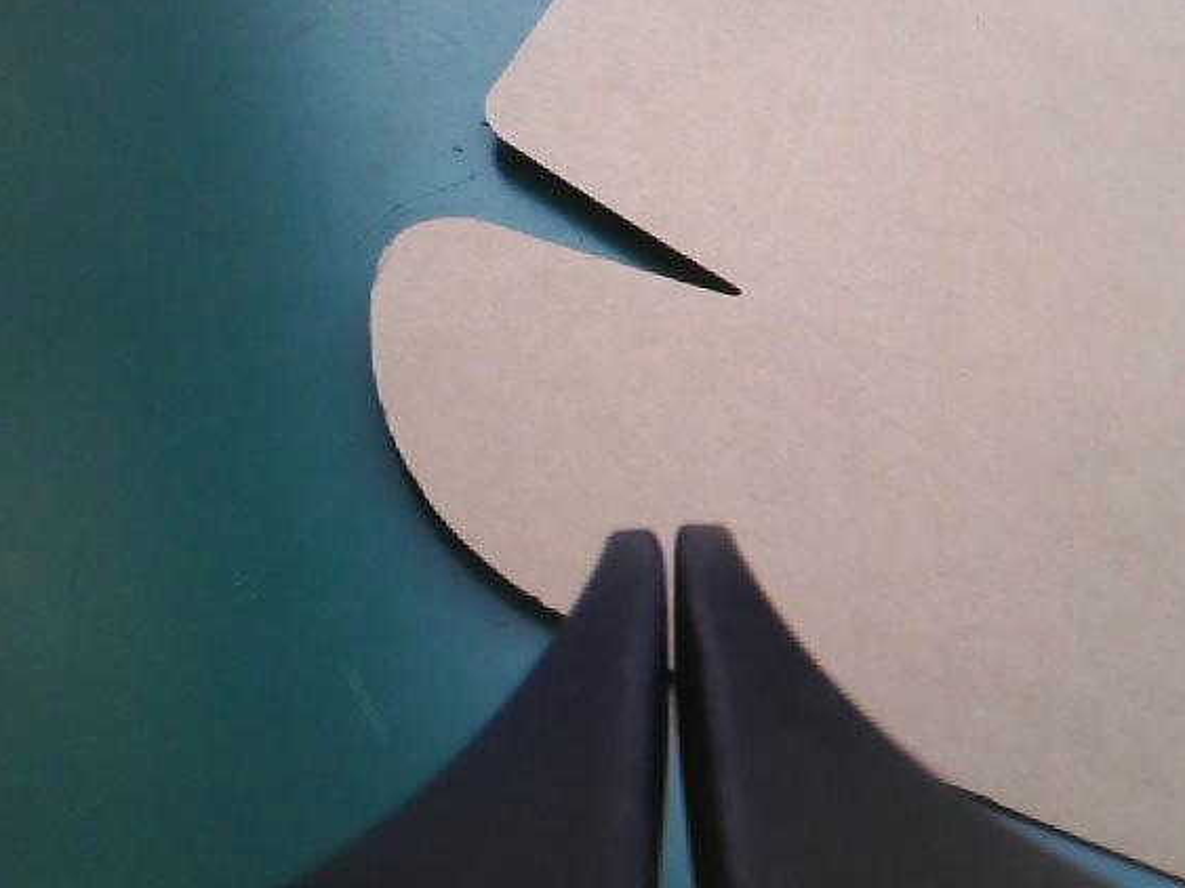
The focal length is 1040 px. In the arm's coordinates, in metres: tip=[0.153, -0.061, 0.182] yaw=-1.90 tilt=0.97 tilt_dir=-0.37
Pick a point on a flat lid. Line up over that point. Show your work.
Flat lid: pixel (946, 405)
Where the gripper would land: (649, 784)
Gap right in the picture ≈ 0.071 m
Gap up in the picture ≈ 0.081 m
Picture right, in the arm's axes = (cos(yaw), sin(yaw)) = (cos(-1.90), sin(-1.90)) = (-0.323, -0.946)
Picture up, in the arm's axes = (-sin(yaw), cos(yaw)) = (0.946, -0.323)
Move = gap right × picture right + gap up × picture up = 0.071 × (-0.323, -0.946) + 0.081 × (0.946, -0.323) = (0.054, -0.093) m
New position = tip + move = (0.153, -0.061) + (0.054, -0.093) = (0.207, -0.154) m
Length of the move = √(0.054² + (-0.093)²) = 0.108 m
Lined up before the move (within 0.02 m)? 0.108 ≥ 0.02, so no
